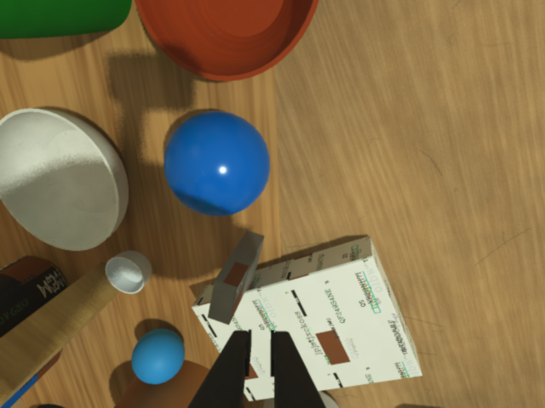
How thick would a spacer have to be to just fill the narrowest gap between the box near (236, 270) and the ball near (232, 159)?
0.025 metres.

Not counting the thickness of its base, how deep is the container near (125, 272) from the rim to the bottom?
0.011 metres.

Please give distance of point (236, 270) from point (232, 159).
0.064 metres.

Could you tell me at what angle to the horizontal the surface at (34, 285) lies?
90°.

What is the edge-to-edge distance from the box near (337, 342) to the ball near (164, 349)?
0.038 metres.

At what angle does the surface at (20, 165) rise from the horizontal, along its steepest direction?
58°.

